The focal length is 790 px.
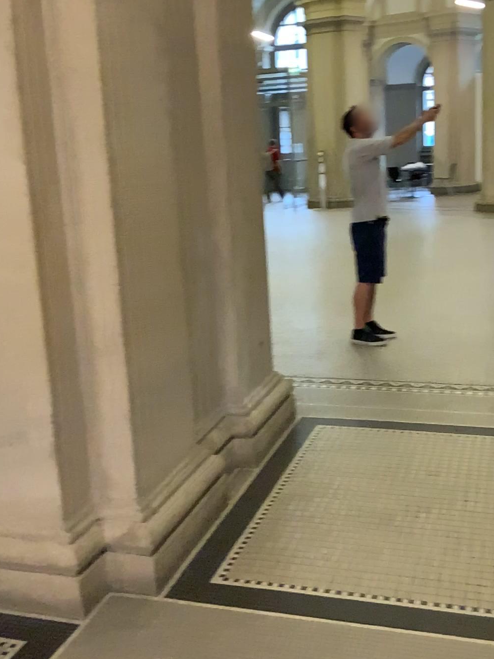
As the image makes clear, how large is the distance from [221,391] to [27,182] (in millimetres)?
1525

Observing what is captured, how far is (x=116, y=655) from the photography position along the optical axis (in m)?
2.44

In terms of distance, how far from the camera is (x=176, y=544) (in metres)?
3.00

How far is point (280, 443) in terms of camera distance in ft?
13.2

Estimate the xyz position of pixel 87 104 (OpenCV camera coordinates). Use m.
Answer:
(-0.52, -0.73, 2.54)

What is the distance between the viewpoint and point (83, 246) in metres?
2.62

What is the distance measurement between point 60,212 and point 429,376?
289 centimetres

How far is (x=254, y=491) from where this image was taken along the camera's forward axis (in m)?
3.48

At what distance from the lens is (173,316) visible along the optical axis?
121 inches

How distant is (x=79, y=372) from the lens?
2705mm

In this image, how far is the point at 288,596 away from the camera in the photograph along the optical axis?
106 inches

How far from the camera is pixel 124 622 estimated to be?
103 inches

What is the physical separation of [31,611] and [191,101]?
6.85ft

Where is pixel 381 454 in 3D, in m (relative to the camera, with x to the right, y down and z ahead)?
(0.64, 0.60, 3.79)

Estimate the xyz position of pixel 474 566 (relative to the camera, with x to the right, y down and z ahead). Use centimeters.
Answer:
(79, 82, 277)

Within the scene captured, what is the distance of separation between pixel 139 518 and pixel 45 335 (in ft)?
2.44
